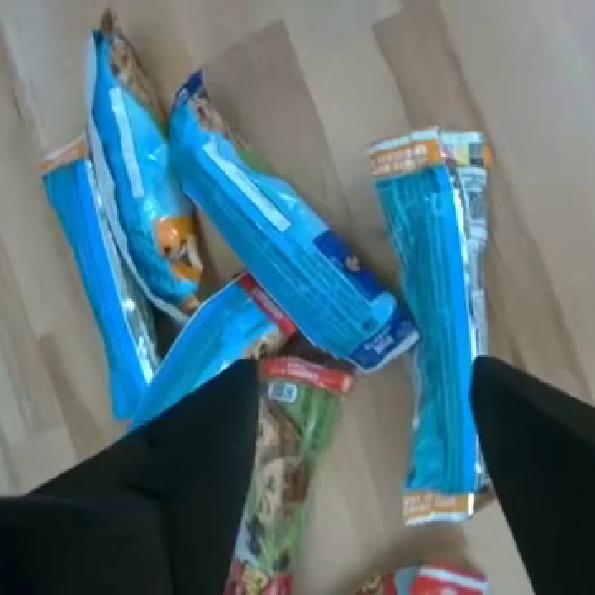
<question>What translation, sideways and vertical only, points the jaws at the green-and-brown bar @ 293,445?</question>
<answer>Left 0.023 m, down 0.073 m</answer>
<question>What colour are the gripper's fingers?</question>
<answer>The gripper's fingers are black.</answer>
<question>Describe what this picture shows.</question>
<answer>Several long, shiny snack-style wrapped packets, mostly blue, lie scattered on a pale wood-look surface, with two black gripper fingers reaching in from the lower edges.</answer>
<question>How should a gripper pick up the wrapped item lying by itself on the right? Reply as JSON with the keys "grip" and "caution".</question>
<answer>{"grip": "Close the jaws gently across the middle of its long sides", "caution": "Avoid squeezing hard, as the wrapper could tear or the contents could be crushed"}</answer>
